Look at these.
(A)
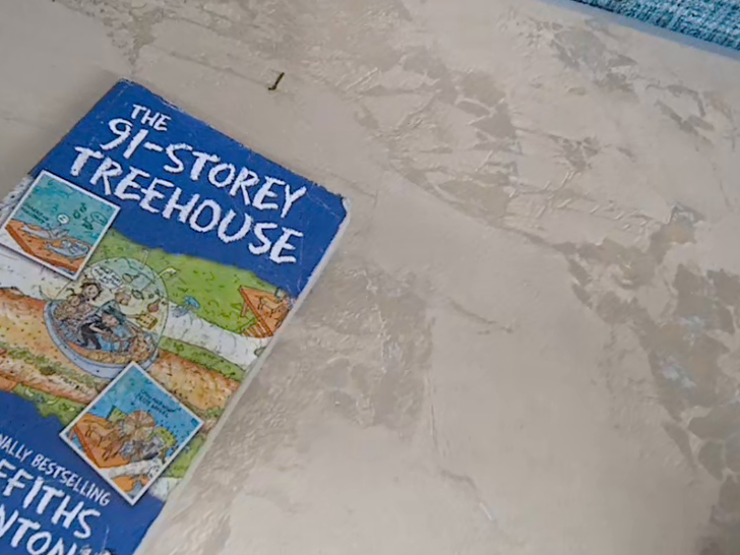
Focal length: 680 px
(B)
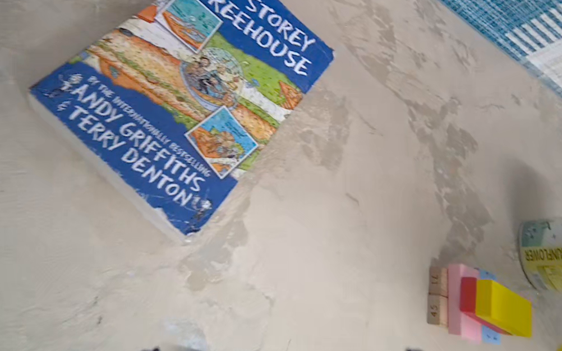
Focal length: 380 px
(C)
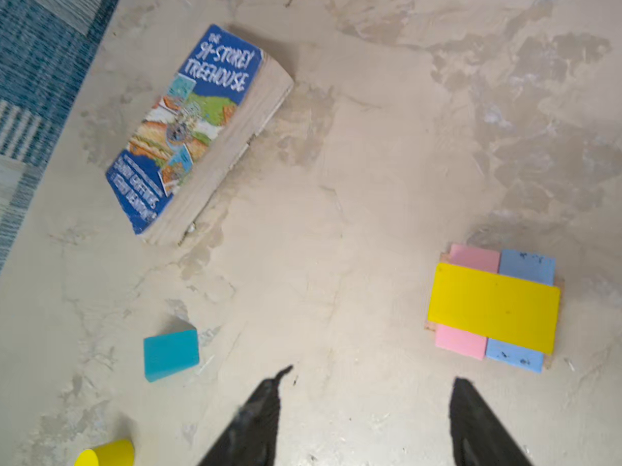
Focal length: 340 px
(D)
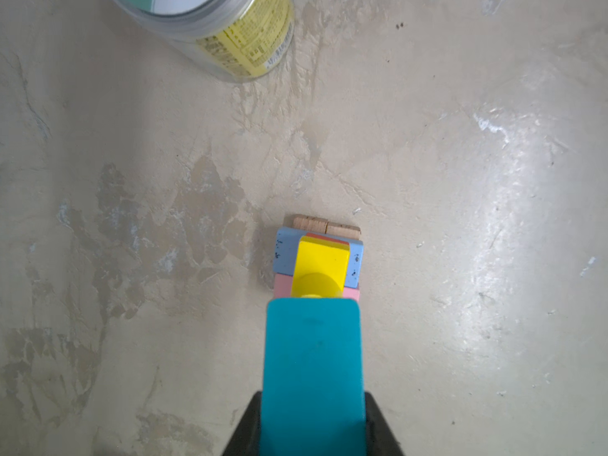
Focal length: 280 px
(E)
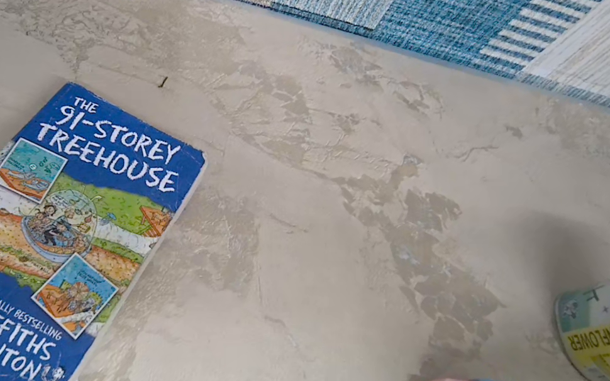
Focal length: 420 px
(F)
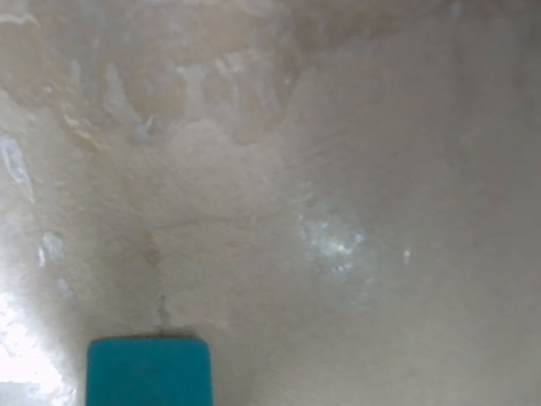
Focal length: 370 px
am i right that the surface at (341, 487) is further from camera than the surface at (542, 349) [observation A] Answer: No
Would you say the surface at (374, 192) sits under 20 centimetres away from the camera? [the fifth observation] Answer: No
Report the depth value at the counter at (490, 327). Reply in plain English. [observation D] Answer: Measured from the camera, the counter at (490, 327) is 21.1 centimetres away.
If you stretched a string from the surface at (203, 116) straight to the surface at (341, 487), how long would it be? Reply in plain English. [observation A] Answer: The actual distance between the surface at (203, 116) and the surface at (341, 487) is close to 19.3 centimetres.
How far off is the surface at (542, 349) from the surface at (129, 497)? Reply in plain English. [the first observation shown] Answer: A straight line from the surface at (129, 497) to the surface at (542, 349) would be 22.1 centimetres long.
